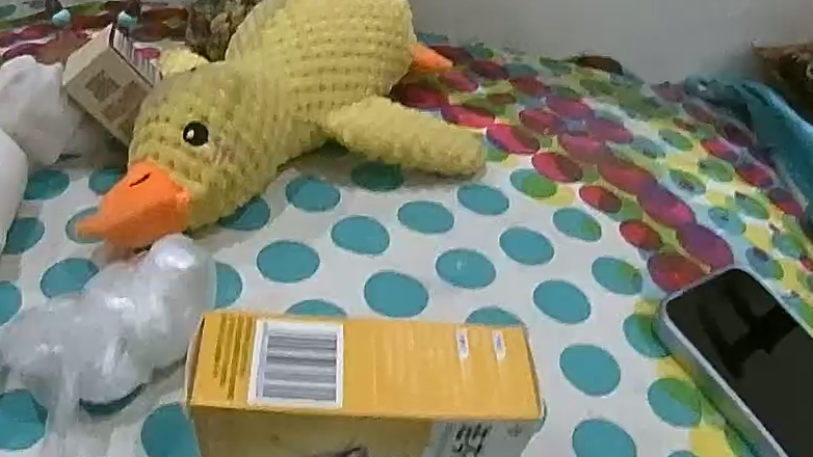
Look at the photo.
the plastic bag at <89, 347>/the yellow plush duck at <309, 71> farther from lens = yellow plush duck
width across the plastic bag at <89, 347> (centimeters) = 3.5
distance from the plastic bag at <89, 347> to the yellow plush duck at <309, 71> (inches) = 6.0
